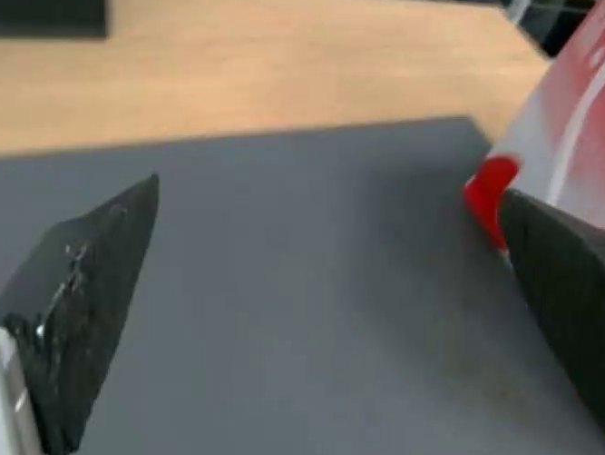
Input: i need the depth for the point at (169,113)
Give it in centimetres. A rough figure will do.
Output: I'd say 46 cm.
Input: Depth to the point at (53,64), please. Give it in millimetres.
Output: It's about 452 mm away.
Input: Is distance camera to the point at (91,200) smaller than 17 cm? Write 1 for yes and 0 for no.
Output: 0
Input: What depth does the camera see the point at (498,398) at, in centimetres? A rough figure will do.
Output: 41 cm from the camera.
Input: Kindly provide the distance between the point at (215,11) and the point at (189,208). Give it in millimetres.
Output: It comes to 287 mm.
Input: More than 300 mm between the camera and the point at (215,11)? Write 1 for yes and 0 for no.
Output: 1
